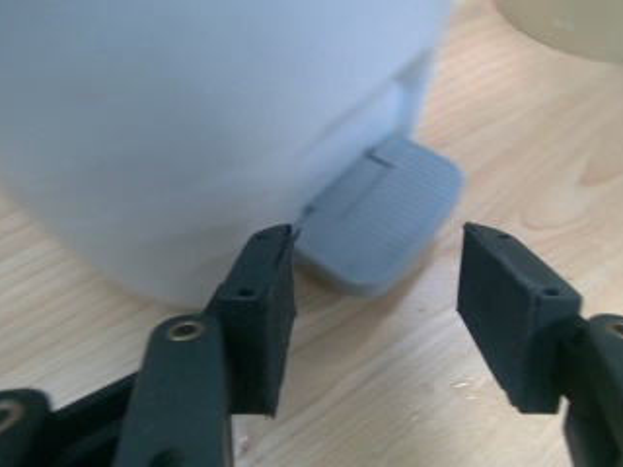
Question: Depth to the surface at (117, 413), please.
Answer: The range from the camera to the surface at (117, 413) is 6.6 centimeters.

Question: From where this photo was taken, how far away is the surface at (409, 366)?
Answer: The surface at (409, 366) has a depth from the camera of 14.7 centimeters.

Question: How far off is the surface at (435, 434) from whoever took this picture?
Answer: In camera coordinates, the surface at (435, 434) has a depth of 13.4 centimeters.

